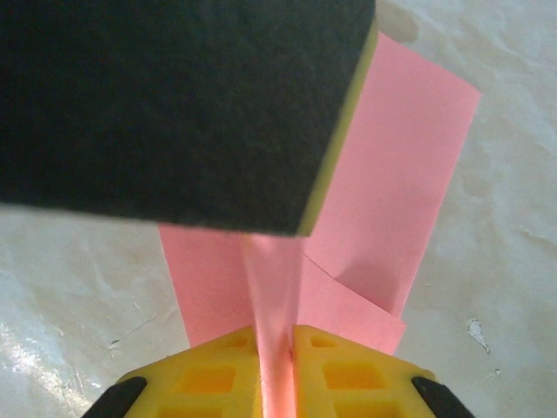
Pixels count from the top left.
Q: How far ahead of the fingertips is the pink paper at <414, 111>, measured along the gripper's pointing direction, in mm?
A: 72 mm
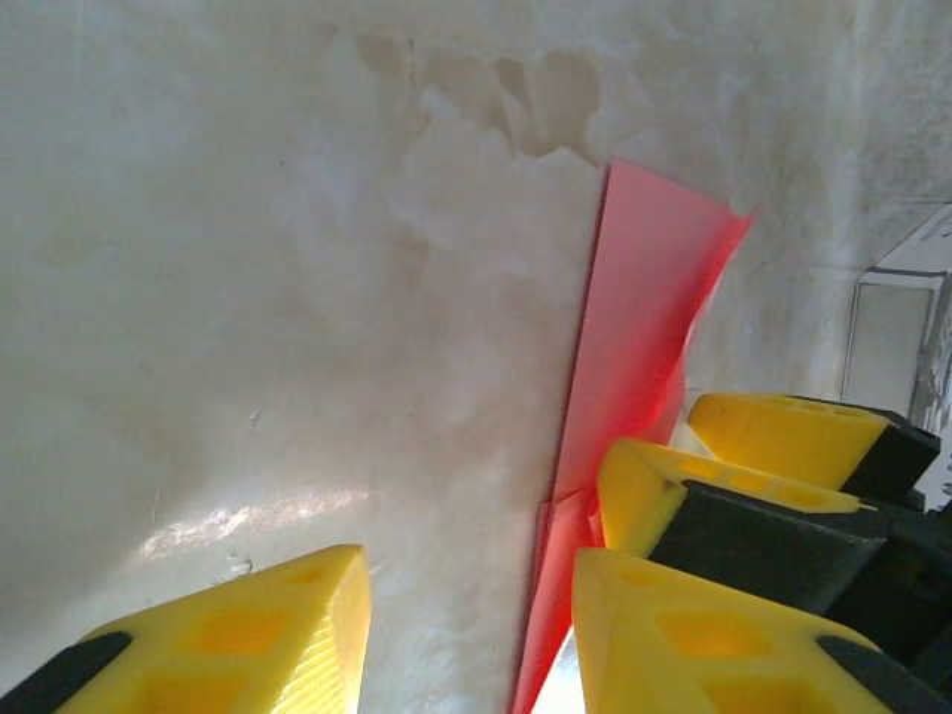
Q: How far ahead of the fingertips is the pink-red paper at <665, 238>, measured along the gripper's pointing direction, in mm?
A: 125 mm
